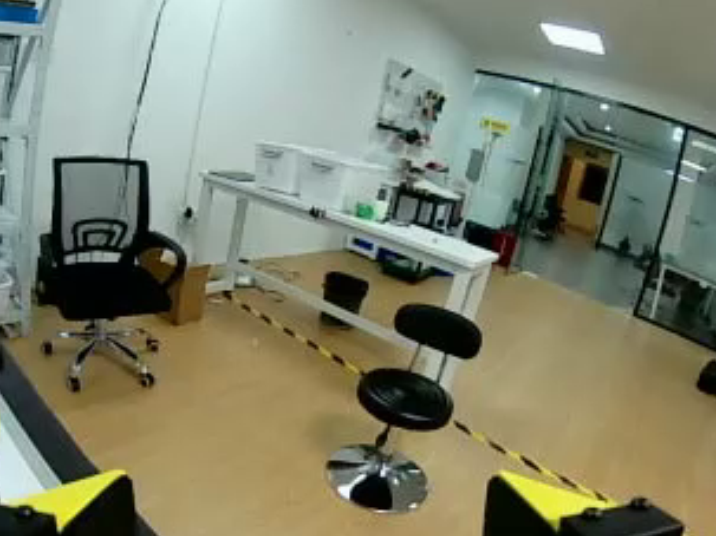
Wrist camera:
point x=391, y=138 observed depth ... 471.7 centimeters
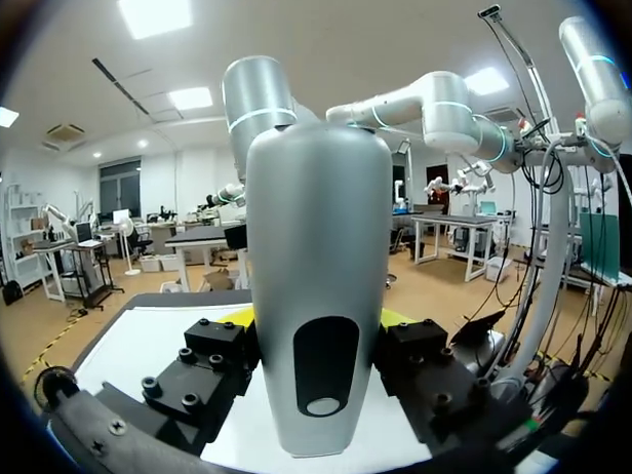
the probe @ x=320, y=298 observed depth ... 7.0 centimeters
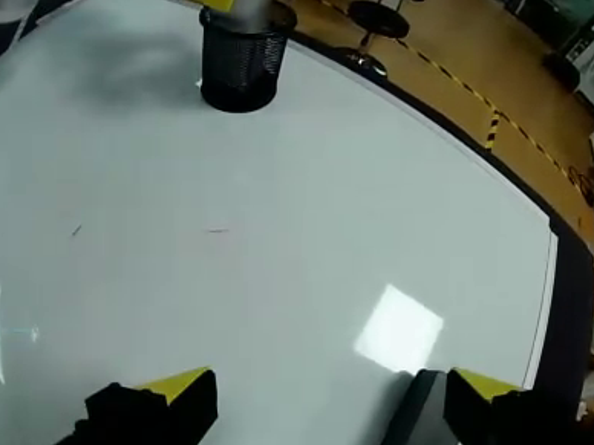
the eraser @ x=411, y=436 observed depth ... 17.0 centimeters
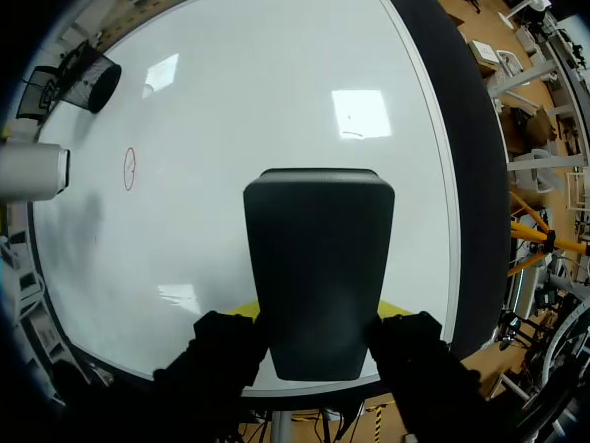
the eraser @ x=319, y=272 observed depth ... 7.6 centimeters
